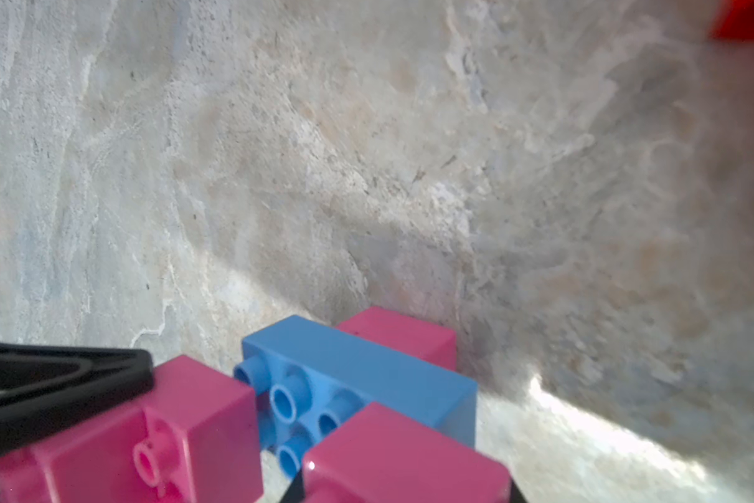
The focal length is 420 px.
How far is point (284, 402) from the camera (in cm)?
10.6
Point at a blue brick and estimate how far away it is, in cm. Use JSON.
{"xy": [311, 368], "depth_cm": 10.2}
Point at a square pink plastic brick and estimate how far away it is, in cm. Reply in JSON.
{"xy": [386, 464], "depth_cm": 7.1}
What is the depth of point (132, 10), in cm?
17.0
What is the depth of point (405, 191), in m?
0.122
